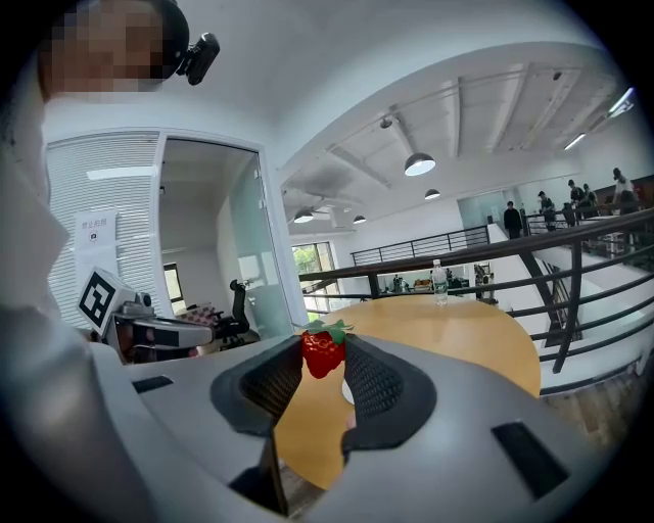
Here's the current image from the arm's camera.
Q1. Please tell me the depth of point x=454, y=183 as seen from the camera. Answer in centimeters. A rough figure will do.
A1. 432 cm

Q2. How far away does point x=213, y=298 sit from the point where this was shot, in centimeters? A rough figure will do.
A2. 320 cm

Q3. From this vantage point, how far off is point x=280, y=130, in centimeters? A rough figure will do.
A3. 146 cm

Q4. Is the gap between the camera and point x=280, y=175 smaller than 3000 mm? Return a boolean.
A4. true

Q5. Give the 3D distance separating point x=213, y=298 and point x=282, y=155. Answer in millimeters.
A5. 3569 mm

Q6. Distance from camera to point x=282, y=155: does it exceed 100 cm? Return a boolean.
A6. true

